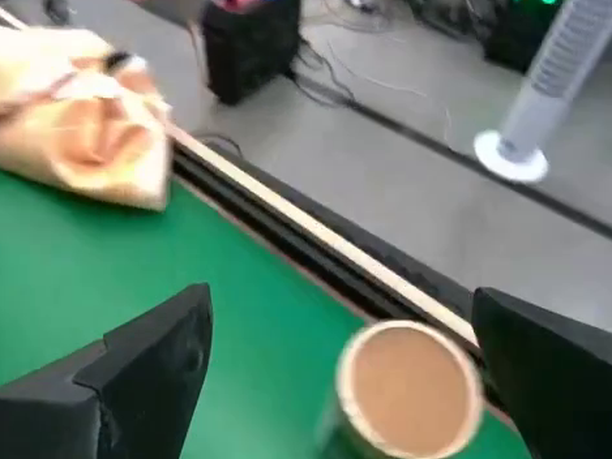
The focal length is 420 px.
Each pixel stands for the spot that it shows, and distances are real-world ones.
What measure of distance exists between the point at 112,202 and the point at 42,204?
0.059 meters

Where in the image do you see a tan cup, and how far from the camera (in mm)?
[407, 387], 178 mm

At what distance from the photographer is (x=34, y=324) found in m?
0.292

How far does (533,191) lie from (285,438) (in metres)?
1.736

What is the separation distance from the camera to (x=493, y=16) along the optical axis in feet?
8.062

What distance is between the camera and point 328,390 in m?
0.280

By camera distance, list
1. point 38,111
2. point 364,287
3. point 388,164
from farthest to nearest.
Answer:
point 388,164
point 38,111
point 364,287

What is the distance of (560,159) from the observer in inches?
72.61

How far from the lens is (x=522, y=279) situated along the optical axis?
141.3 cm

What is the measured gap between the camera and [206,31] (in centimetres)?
166.0

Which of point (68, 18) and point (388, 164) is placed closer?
point (388, 164)

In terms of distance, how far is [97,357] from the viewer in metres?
0.066

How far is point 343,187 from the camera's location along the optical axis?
1.629 m

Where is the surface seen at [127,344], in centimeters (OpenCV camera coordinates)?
(-3.0, 2.0, 7.1)

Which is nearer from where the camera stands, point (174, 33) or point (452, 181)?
point (452, 181)

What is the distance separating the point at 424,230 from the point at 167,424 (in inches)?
59.44

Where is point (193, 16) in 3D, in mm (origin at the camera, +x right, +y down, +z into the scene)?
(-641, -1217, 2391)

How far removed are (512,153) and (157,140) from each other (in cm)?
168.9
